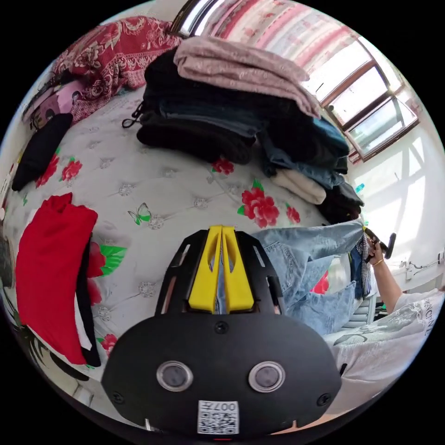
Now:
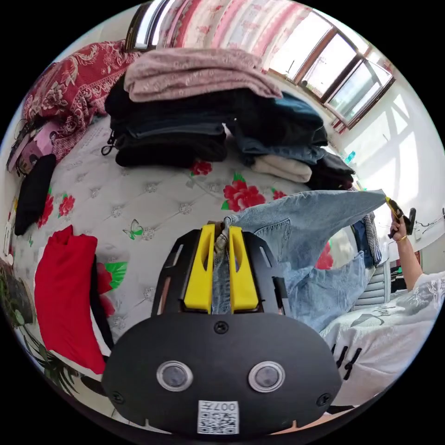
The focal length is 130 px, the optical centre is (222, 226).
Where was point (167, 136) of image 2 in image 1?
[198, 125]
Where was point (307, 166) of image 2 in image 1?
[323, 189]
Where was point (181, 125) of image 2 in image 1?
[215, 117]
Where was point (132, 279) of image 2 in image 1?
[129, 268]
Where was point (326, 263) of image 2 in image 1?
[322, 288]
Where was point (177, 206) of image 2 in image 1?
[193, 200]
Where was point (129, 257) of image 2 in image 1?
[130, 244]
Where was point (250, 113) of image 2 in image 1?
[286, 125]
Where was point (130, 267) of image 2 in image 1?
[128, 254]
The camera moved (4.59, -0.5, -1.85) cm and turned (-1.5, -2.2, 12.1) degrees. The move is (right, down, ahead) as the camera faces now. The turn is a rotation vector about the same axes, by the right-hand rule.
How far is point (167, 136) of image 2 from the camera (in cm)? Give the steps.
In image 1: (198, 125)
Lens distortion: too large to triangulate
Estimated depth ≈ 29.4 cm
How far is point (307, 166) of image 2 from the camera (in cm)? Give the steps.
In image 1: (323, 189)
Lens distortion: too large to triangulate
Estimated depth ≈ 42.2 cm
